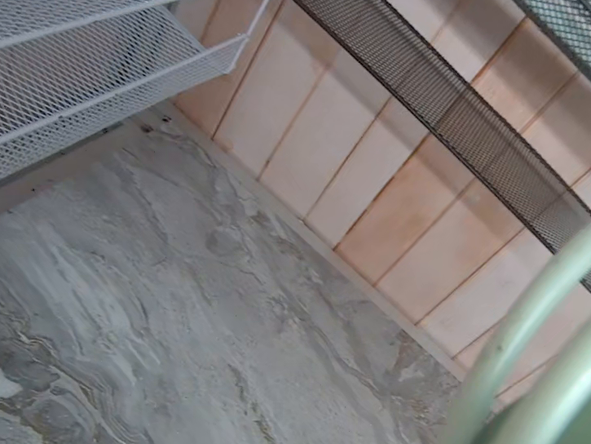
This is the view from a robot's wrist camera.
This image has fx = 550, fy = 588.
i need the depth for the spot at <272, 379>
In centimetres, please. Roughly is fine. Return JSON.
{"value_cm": 52}
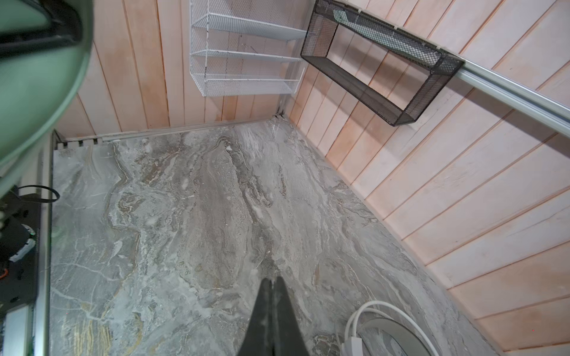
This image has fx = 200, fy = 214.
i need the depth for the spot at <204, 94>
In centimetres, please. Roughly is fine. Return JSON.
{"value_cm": 52}
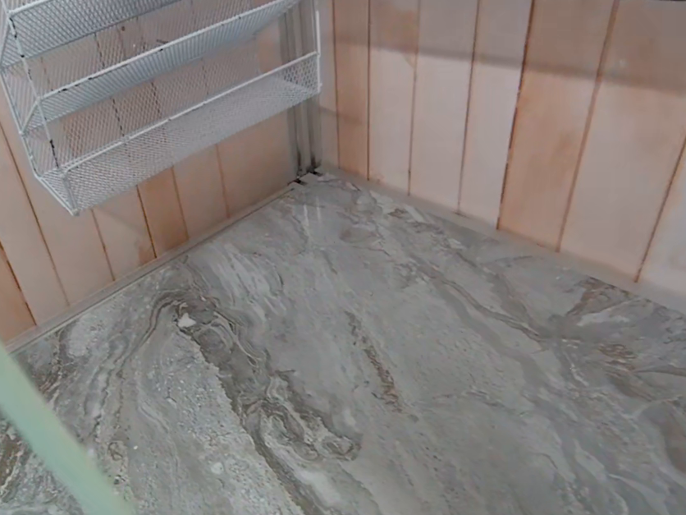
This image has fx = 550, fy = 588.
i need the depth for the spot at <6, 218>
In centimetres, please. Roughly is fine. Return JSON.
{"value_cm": 57}
